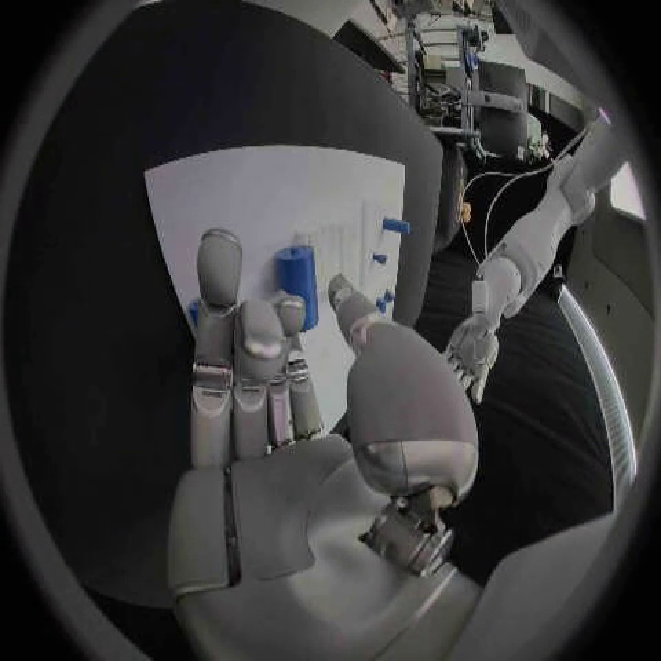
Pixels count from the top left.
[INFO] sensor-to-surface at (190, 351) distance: 0.121 m.
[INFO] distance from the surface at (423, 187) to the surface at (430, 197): 0.094 m.
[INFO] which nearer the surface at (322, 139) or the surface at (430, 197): The surface at (322, 139).
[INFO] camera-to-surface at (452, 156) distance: 0.892 m.
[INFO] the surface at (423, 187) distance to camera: 0.389 m.
